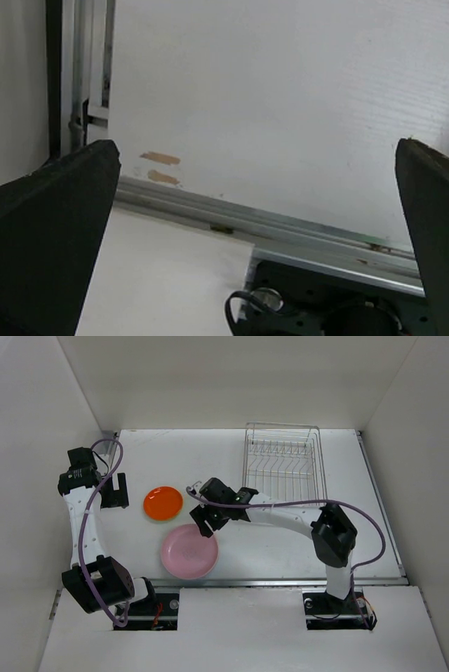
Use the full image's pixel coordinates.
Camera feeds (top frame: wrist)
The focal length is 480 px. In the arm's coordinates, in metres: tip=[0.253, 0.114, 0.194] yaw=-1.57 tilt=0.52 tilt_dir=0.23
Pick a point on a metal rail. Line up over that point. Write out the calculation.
Metal rail: pixel (243, 218)
Going straight down, the gripper lands at: (298, 21)
Error right in the picture: about -0.045 m
Error up in the picture: about -0.167 m
Picture right, in the arm's axes = (cos(yaw), sin(yaw)) = (cos(-1.57), sin(-1.57)) = (0.001, -1.000)
Picture up, in the arm's axes = (-sin(yaw), cos(yaw)) = (1.000, 0.001)
Move = error right * picture right + error up * picture up = -0.045 * (0.001, -1.000) + (-0.167) * (1.000, 0.001) = (-0.167, 0.045) m
New position = tip + move = (0.253, 0.114) + (-0.167, 0.045) = (0.086, 0.159) m
Length of the move = sqrt((-0.167)^2 + 0.045^2) = 0.173 m
Lined up to begin with (within 0.02 m)? 0.173 >= 0.02, so no
